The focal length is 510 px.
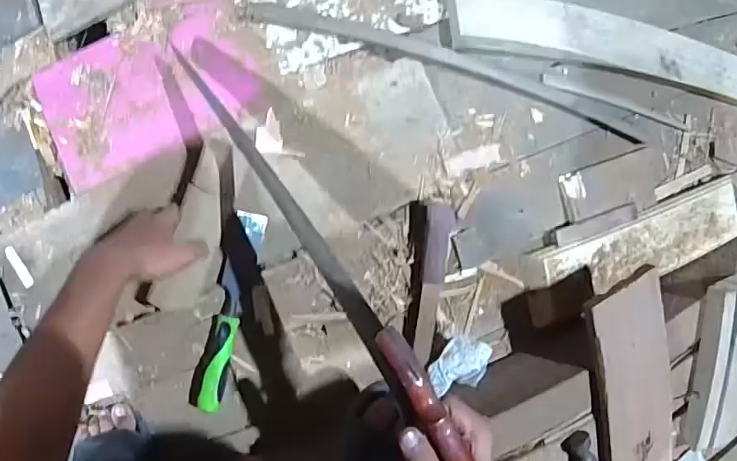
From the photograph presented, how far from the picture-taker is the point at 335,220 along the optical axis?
63.9cm

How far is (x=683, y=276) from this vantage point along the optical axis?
69.9 cm

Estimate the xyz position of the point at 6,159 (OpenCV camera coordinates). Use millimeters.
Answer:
(-481, -109, 557)

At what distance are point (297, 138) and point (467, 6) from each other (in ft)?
0.958

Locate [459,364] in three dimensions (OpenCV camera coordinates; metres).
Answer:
(0.122, 0.166, 0.628)

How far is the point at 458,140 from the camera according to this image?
65.8 centimetres

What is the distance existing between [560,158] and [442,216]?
21.1 centimetres

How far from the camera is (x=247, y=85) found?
0.610 m

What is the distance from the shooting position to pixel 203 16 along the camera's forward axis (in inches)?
23.38

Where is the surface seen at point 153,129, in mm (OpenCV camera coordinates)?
(-263, -131, 586)

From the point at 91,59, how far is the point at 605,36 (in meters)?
0.733

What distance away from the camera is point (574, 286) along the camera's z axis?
0.673 m

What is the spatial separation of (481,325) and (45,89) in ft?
2.197

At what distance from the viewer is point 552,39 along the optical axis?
654 millimetres

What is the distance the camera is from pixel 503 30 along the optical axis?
24.85 inches

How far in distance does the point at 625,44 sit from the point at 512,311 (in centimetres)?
44.2

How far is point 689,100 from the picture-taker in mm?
742
